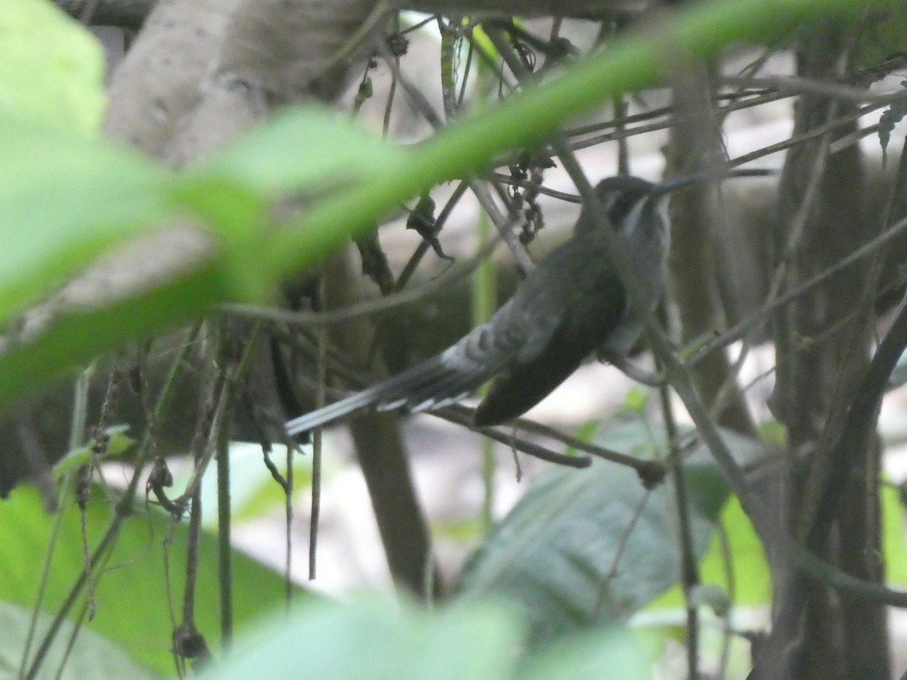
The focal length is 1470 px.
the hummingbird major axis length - 164mm.
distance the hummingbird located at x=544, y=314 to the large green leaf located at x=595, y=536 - 82mm.
